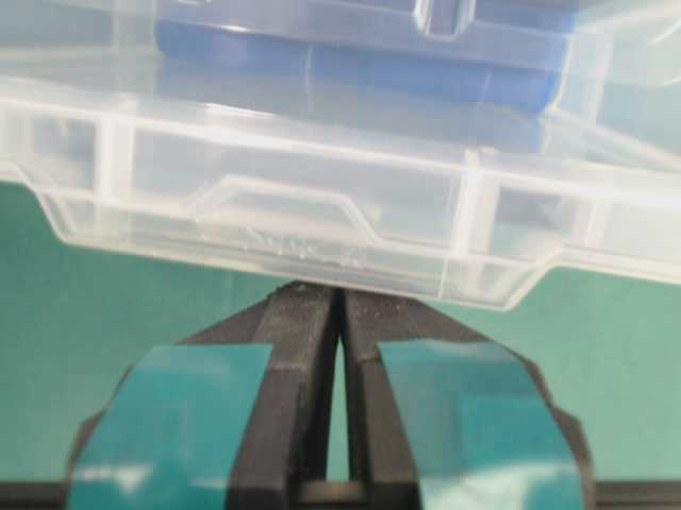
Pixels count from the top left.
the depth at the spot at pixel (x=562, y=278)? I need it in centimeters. approx. 29.0cm
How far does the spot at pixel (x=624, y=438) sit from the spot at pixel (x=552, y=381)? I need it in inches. approx. 1.7in
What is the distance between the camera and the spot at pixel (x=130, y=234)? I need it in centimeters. approx. 12.1cm
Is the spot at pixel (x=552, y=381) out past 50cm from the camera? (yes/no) no
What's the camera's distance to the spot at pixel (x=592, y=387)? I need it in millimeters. approx. 300mm
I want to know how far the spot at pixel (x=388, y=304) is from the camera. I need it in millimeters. approx. 118mm
